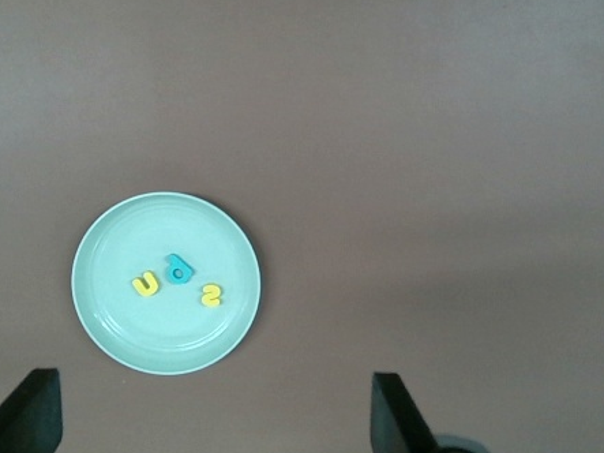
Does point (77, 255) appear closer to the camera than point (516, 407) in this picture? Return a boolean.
true

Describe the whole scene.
A round pale turquoise plate sits on a plain greyish-brown surface, holding two small yellow character-shaped pieces and one blue one. Dark gripper fingers show at the bottom edge, and the rest of the surface is mostly empty.

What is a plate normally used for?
It is normally used for holding or serving food.

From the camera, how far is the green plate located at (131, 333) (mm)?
574 mm

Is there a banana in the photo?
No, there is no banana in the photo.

